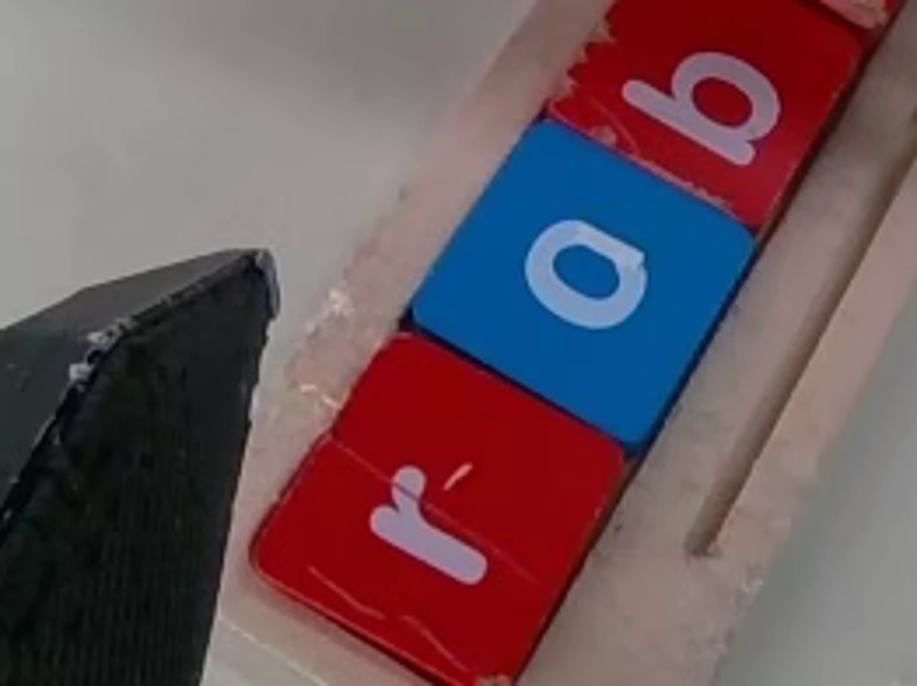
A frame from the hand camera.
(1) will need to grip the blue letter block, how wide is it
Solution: 3.2cm.
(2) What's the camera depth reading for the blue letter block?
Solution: 16.6cm.
